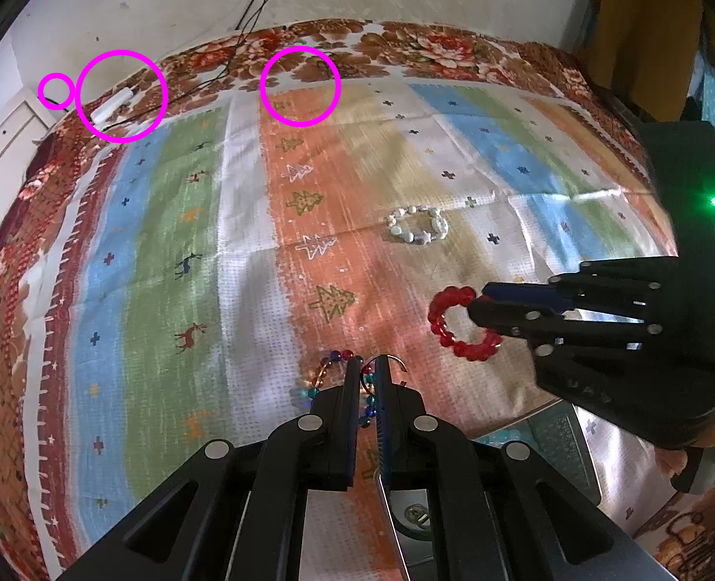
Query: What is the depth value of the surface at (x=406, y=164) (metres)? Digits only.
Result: 0.369
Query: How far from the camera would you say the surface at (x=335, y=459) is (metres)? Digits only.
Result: 0.068
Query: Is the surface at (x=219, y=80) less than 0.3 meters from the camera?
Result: No.
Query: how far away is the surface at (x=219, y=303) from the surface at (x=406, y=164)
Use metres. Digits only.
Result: 0.287
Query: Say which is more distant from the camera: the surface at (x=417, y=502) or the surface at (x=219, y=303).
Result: surface at (x=219, y=303)
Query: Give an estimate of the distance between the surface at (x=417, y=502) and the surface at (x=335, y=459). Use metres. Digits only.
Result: 0.168
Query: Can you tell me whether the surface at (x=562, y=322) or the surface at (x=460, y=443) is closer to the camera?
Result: surface at (x=460, y=443)
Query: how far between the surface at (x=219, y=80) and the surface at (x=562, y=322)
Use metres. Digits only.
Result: 0.797
